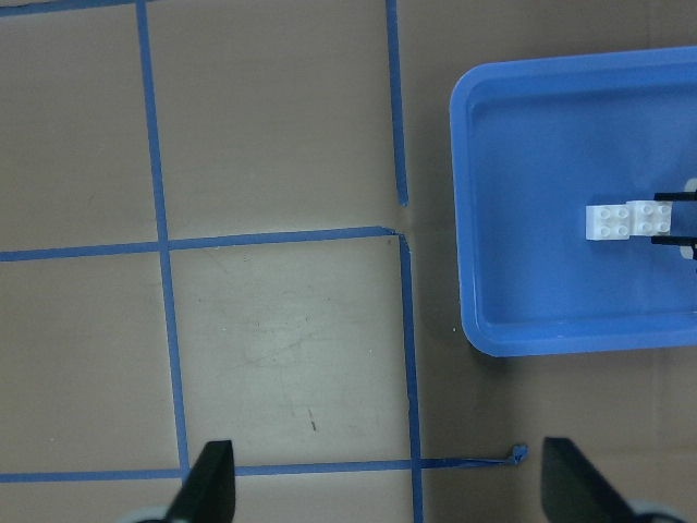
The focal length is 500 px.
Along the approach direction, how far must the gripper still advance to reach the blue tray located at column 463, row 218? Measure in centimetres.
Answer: 30.9
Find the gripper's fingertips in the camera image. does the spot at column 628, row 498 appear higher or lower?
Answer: lower
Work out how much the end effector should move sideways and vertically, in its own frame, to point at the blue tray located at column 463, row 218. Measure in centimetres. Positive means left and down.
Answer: -9.0, -6.6
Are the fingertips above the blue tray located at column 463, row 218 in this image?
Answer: no
